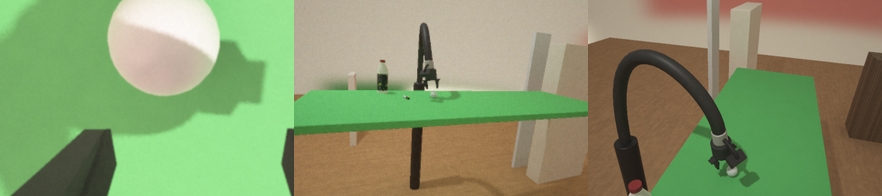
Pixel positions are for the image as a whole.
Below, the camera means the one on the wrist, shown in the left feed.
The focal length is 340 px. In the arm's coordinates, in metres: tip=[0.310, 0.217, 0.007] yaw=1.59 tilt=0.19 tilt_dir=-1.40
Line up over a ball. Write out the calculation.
Ball: pixel (163, 39)
Where the gripper would land: (219, 71)
Error right in the picture ≈ -0.012 m
Error up in the picture ≈ 0.030 m
Picture right, in the arm's axes = (cos(yaw), sin(yaw)) = (cos(1.59), sin(1.59)) = (-0.019, 1.000)
Picture up, in the arm's axes = (-sin(yaw), cos(yaw)) = (-1.000, -0.019)
Move = error right × picture right + error up × picture up = -0.012 × (-0.019, 1.000) + 0.030 × (-1.000, -0.019) = (-0.030, -0.013) m
Goal = tip + move = (0.310, 0.217) + (-0.030, -0.013) = (0.280, 0.204) m
Distance to move = √((-0.030)² + (-0.013)²) = 0.033 m
Lined up to begin with (within 0.02 m)? 0.033 ≥ 0.02, so no
